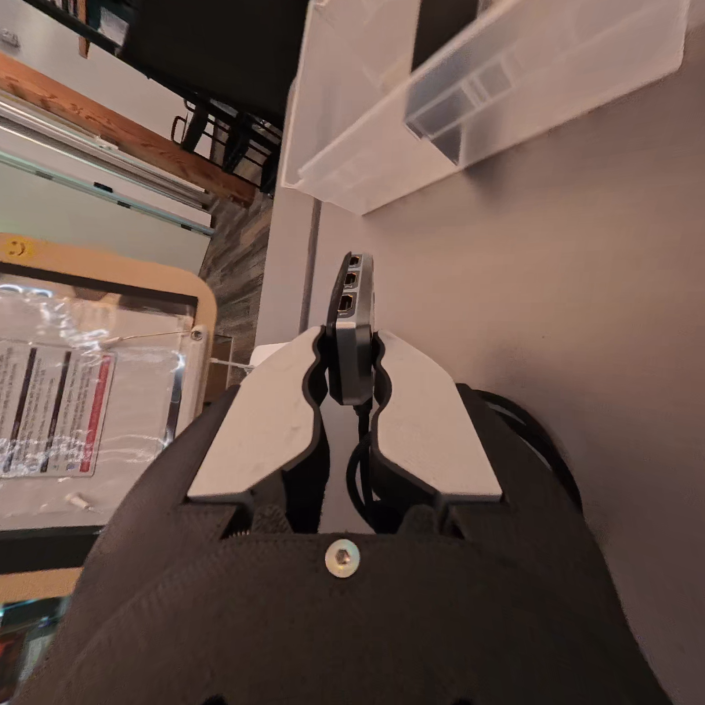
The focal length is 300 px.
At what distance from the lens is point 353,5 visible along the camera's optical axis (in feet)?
1.02

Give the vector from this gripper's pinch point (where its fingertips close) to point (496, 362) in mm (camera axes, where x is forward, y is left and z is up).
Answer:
(73, -106, -17)

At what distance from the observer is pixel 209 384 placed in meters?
2.58

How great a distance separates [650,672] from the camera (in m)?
0.04

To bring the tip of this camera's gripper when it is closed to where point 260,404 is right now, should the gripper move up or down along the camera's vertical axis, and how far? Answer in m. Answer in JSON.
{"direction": "down", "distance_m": 0.024}

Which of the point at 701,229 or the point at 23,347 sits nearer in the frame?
the point at 701,229

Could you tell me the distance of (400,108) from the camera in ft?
0.67

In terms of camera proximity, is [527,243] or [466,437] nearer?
[466,437]

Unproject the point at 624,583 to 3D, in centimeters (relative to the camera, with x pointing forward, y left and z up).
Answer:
(15.1, -13.9, -11.8)

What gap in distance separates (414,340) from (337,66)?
333 mm

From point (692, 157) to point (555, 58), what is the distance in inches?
3.56

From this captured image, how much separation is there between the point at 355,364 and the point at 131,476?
0.32m

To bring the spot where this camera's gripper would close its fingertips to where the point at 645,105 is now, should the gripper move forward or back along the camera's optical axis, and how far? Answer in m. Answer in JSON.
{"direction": "forward", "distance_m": 0.031}

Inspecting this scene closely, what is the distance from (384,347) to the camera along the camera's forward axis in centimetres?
11.2

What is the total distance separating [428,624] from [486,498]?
28 mm

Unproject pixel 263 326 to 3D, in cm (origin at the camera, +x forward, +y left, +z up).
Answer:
(53.5, 16.0, 4.8)

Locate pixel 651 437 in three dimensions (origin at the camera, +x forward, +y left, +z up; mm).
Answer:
(152, -154, -44)

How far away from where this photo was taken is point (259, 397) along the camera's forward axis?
3.50 inches

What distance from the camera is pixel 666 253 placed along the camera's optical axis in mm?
159

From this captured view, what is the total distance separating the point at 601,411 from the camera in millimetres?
169

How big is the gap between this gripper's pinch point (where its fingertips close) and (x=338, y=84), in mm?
359

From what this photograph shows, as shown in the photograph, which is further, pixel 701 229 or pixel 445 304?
pixel 445 304

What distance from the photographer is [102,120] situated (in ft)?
6.88

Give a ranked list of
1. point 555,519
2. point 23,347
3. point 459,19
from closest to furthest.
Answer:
point 555,519 → point 459,19 → point 23,347

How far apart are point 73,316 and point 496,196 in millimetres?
414

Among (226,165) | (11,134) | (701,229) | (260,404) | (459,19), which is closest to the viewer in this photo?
(260,404)

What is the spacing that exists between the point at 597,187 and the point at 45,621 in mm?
4402
